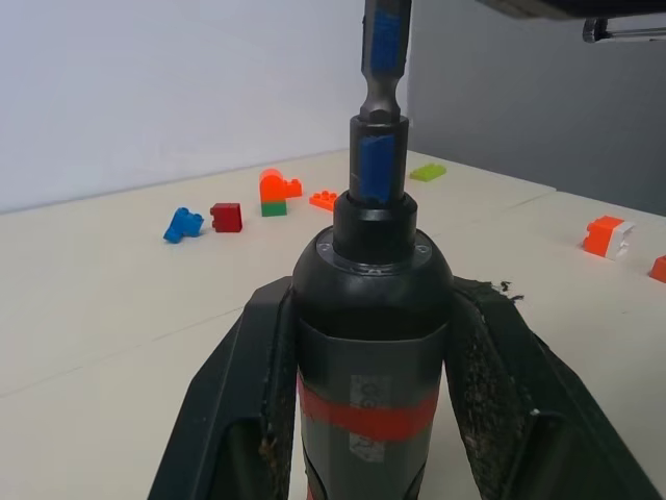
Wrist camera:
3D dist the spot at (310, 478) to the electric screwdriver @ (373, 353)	1.9 inches.
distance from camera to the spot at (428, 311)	3.1 inches.
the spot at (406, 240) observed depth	3.1 inches.
